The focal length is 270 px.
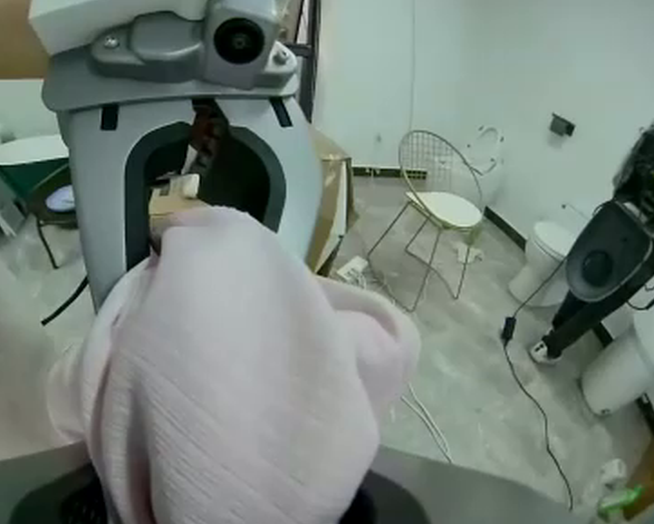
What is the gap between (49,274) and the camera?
1.042 metres

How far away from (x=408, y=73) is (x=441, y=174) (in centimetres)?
96.8

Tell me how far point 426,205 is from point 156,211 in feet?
3.912

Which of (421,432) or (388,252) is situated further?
(388,252)

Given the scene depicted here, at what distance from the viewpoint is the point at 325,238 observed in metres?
1.220

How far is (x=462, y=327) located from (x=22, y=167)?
2.735 m

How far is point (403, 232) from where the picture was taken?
211.4cm

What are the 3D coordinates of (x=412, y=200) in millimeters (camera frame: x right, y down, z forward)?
(414, -293, 1378)

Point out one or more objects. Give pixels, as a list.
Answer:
- wire chair (446, 211)

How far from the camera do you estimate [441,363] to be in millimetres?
1292

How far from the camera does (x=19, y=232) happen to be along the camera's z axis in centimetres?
120.2

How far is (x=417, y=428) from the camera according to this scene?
1018 mm

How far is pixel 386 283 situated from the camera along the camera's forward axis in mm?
1626

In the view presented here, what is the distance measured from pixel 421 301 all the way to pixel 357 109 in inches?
72.11

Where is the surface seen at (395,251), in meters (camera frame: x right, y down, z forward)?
(0.456, -0.073, 1.909)

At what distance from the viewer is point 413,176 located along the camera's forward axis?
309.8 cm

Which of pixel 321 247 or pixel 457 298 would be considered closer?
pixel 321 247
